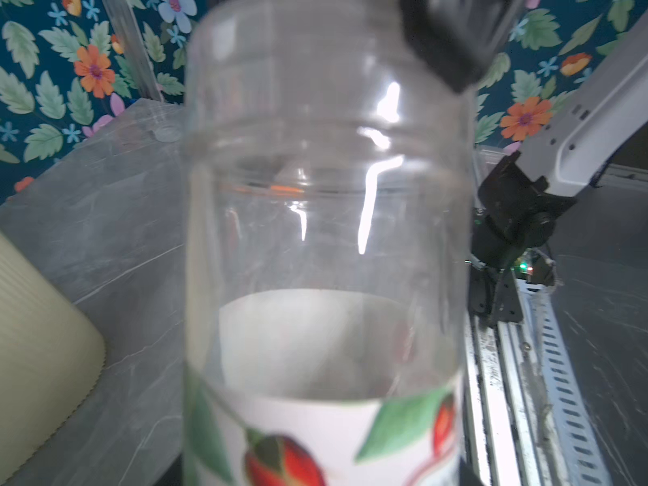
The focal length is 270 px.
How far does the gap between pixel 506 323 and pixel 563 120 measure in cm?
23.8

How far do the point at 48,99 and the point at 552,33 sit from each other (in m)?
0.90

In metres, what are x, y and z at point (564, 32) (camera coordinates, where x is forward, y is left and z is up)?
(0.467, -0.412, 0.337)

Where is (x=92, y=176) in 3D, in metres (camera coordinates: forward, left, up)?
(0.497, 0.426, 0.115)

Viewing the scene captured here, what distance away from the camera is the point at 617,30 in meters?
0.45

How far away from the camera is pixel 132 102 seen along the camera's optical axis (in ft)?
2.15

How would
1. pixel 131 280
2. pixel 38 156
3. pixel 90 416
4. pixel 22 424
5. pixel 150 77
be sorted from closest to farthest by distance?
pixel 22 424
pixel 90 416
pixel 131 280
pixel 38 156
pixel 150 77

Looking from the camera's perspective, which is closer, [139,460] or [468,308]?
[139,460]

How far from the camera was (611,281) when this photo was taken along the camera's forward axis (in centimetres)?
43.1

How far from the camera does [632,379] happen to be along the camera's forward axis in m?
0.34

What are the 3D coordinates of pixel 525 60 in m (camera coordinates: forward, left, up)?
(0.503, -0.371, 0.316)

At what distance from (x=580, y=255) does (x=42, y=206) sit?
0.90 meters

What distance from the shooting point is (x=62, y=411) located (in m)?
0.27

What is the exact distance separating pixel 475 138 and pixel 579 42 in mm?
203

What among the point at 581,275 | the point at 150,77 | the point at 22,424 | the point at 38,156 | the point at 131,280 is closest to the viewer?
the point at 22,424

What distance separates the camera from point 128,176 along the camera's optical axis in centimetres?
50.3

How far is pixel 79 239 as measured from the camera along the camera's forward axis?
0.41m

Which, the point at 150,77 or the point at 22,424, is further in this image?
the point at 150,77

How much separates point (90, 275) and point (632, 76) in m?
0.62

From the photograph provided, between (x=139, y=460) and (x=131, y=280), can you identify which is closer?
(x=139, y=460)

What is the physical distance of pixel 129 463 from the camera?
255 millimetres

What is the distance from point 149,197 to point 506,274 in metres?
0.58

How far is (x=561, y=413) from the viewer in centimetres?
31.1
